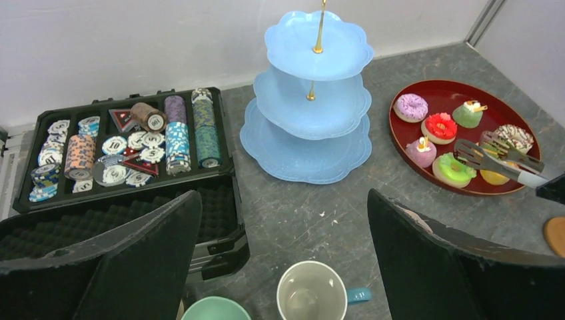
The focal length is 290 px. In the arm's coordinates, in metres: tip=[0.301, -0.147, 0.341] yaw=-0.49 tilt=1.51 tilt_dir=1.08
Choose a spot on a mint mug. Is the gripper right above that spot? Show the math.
Mint mug: at (314, 298)
Where the gripper would land: (279, 292)
Gap right in the image ≈ 0.052 m
Gap up in the image ≈ 0.011 m (measured in the arm's xy plane; from this camera angle, the point appears below the landing spot)
Image right, in the arm's axes = (cos(yaw), sin(yaw)) = (cos(-0.49), sin(-0.49)) = (0.882, -0.471)
Image up, in the arm's axes = (-sin(yaw), cos(yaw)) = (0.471, 0.882)
Move = gap right · image right + gap up · image up = 0.052 · (0.882, -0.471) + 0.011 · (0.471, 0.882) = (0.051, -0.015) m
Goal = tip + move = (0.301, -0.147) + (0.051, -0.015) = (0.352, -0.162) m
Distance to move = √(0.051² + (-0.015)²) = 0.053 m
Lined up (within 0.02 m)? 0.053 ≥ 0.02, so no
